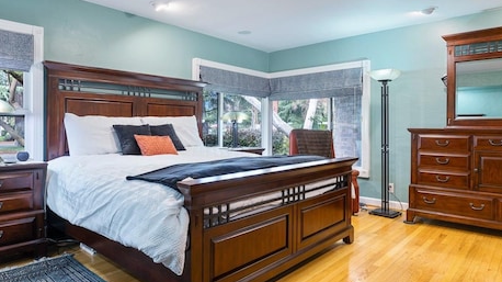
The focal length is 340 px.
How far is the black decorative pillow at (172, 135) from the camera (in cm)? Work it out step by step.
Opposite edges: (149, 126), (185, 148)
Actual size ≈ 47.0 cm
Size in pixels = sqrt((185 - 149)^2 + (148 - 126)^2) = 42 px
Depth = focal length * actual size / size in pixels = 340 * 47.0 / 42 = 380.5 cm
